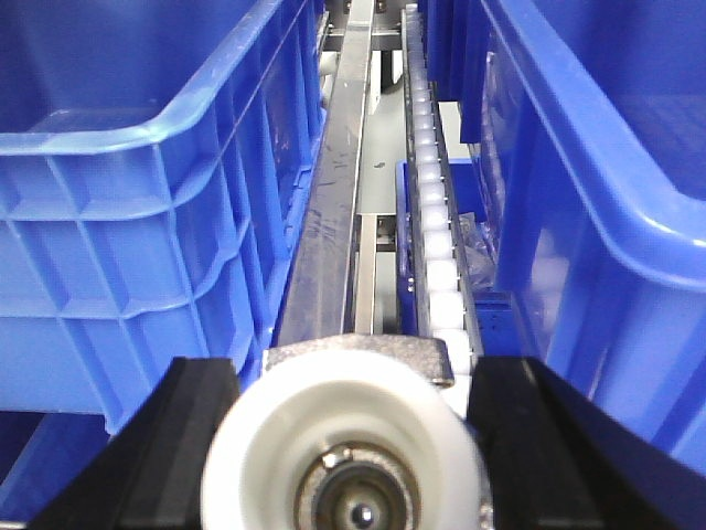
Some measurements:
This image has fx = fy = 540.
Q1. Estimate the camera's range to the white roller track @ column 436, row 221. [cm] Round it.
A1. Depth: 43 cm.

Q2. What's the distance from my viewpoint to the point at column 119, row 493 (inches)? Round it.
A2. Estimated at 3 in.

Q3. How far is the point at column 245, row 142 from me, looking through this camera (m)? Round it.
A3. 0.27 m, roughly.

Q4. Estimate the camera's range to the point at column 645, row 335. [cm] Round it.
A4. Estimated at 17 cm.

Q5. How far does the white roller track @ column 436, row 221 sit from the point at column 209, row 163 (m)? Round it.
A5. I'd say 0.24 m.

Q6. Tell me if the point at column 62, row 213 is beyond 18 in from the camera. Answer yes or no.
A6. no

